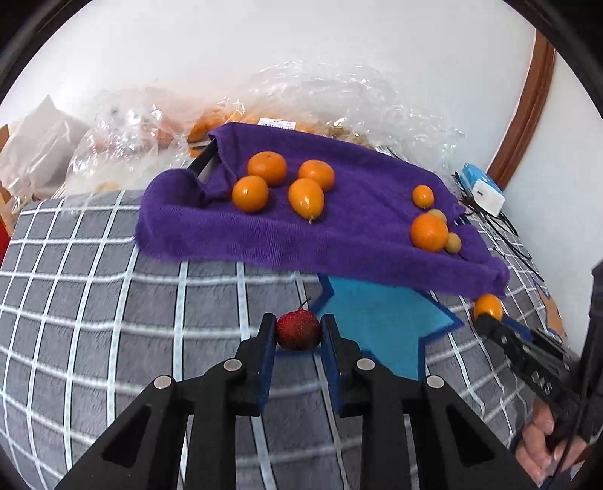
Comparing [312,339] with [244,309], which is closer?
[312,339]

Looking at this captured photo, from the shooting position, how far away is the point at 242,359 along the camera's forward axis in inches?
3.15

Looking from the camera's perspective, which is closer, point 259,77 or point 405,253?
point 405,253

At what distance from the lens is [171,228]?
13.9cm

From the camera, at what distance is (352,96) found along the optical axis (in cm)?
32.6

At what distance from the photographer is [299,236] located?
0.150 m

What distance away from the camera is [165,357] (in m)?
0.111

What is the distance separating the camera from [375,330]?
6.08 inches

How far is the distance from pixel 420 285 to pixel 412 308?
0.023 meters

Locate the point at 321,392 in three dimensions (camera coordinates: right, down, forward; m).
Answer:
(0.014, 0.075, 0.117)

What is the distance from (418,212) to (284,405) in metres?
0.270

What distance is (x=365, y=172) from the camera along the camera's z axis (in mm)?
301

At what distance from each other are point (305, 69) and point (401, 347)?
389 millimetres

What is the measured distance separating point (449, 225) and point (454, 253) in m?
0.053

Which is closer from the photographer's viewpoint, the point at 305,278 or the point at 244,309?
the point at 244,309

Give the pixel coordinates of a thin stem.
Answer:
[303,303]

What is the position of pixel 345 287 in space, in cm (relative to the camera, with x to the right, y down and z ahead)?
(3.6, 1.9, 17.3)

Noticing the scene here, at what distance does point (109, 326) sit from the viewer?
110 millimetres
